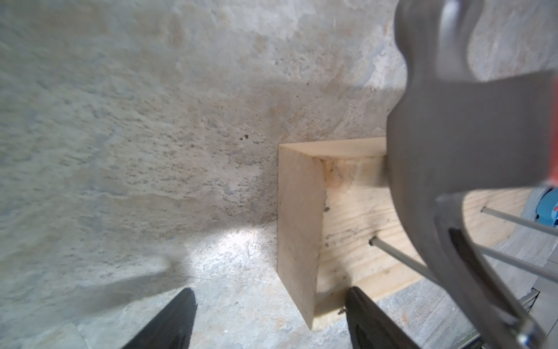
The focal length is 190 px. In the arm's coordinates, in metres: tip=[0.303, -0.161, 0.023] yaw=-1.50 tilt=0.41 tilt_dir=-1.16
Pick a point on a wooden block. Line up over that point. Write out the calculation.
Wooden block: at (336, 205)
Spot straight below the gripper: (259, 269)
Offset right in the picture ~ 0.019 m
Offset up in the picture ~ 0.048 m
Picture right, in the arm's axes = (cos(yaw), sin(yaw)) = (cos(-1.50), sin(-1.50)) = (0.071, -0.997)
Picture up, in the arm's axes = (-sin(yaw), cos(yaw)) = (0.997, 0.071)
Move = offset right * picture right + offset up * picture up = 0.019 * (0.071, -0.997) + 0.048 * (0.997, 0.071) = (0.049, -0.016) m
New position = tip + move = (0.303, -0.161) + (0.049, -0.016) = (0.352, -0.177) m
Length of the move = sqrt(0.049**2 + (-0.016)**2) = 0.052 m
Already lined up (within 0.02 m)? 0.052 >= 0.02, so no
